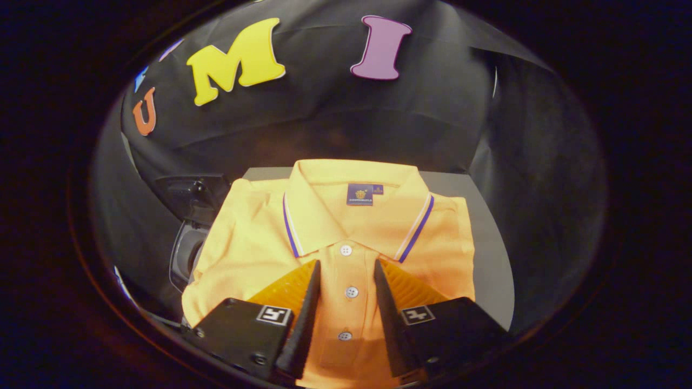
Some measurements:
In three-dimensional space, how far apart are the point at (487, 175) and the grey table at (489, 254), in mm? roughly 446 mm
is the grey table at (489, 254) further away than 200 mm from cam no
Quick check: how far is the point at (449, 156) from the point at (350, 108), in mm? They're about 386 mm apart.
Which is further off, the point at (234, 154) or the point at (350, 108)? The point at (234, 154), by depth.
Calculate the distance from the point at (479, 143) to the point at (397, 91). Use mm. About 324 mm, straight-line.
Is the distance from the camera to the point at (449, 156) greater than the distance to the point at (479, 143)? yes
How far from the camera would you say the point at (487, 175) is, in mm? Maybe 420 mm.
